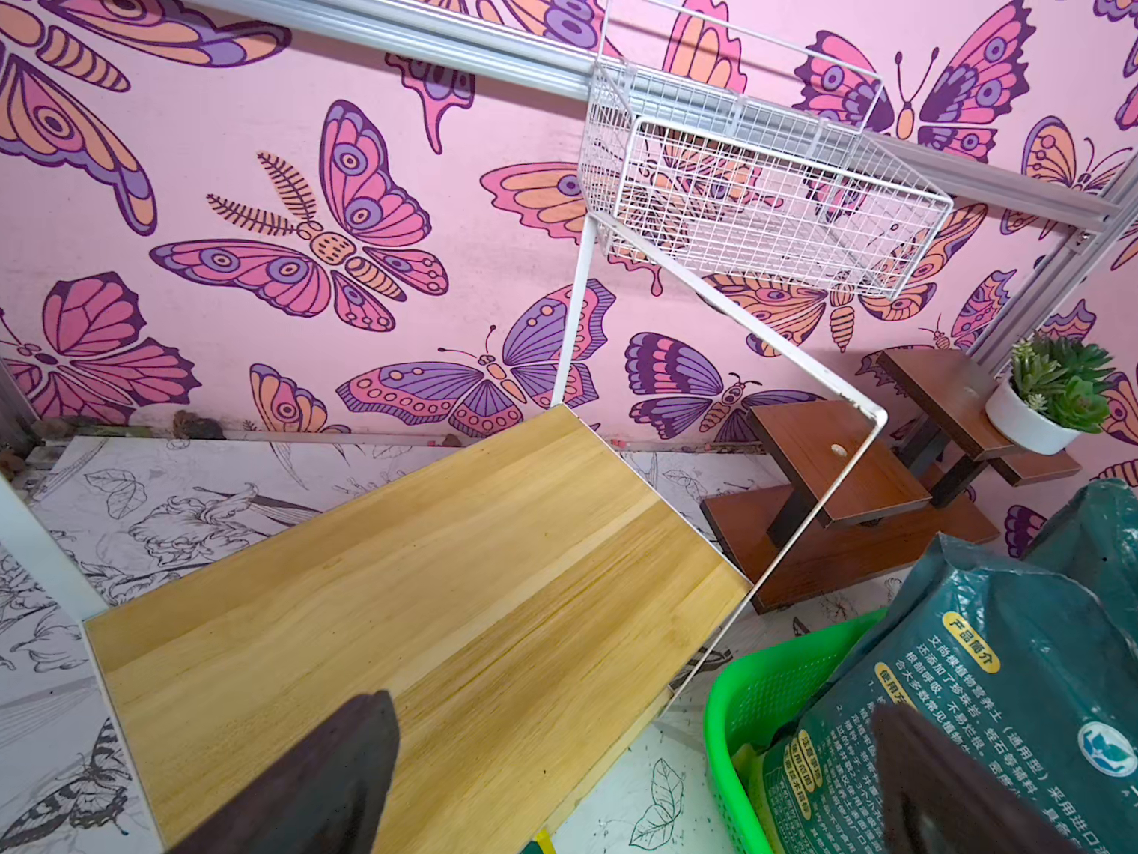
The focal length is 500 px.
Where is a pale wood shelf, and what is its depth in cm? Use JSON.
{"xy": [405, 583], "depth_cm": 27.8}
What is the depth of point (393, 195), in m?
0.449
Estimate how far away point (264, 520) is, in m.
0.494
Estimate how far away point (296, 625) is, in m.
0.248
